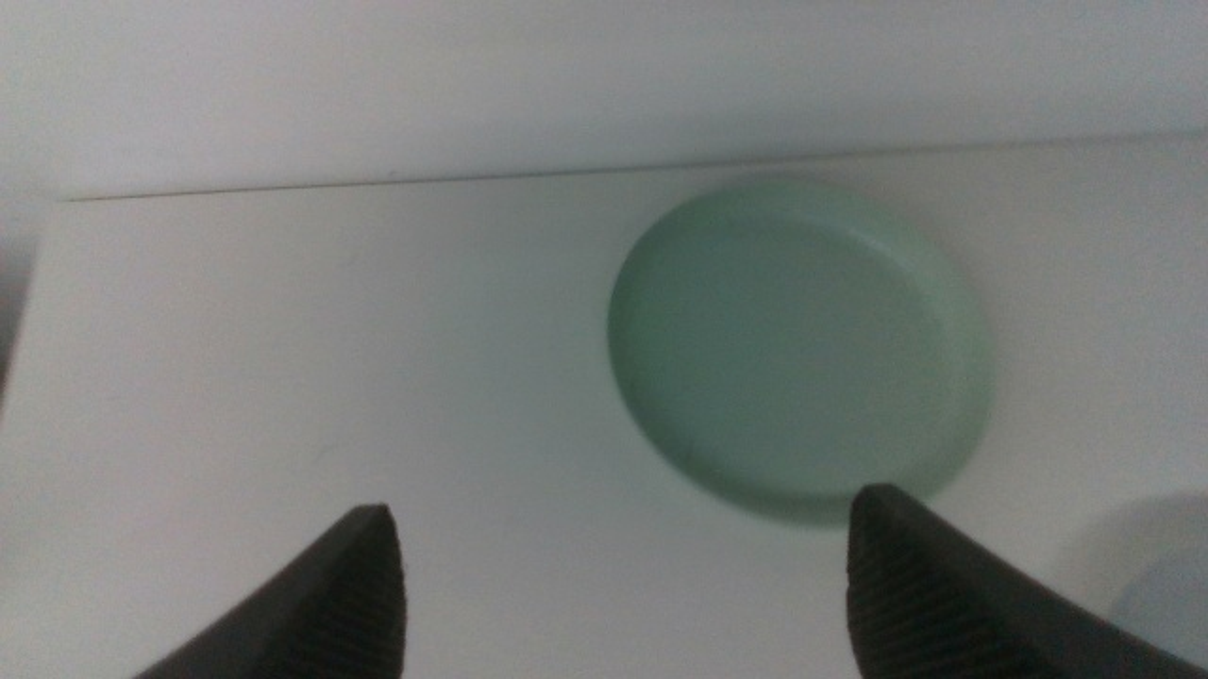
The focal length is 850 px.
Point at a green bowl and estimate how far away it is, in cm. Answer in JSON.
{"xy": [803, 340], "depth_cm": 43.7}
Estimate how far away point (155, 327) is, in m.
0.43
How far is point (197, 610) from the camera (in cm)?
35.6
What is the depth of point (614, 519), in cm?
38.7
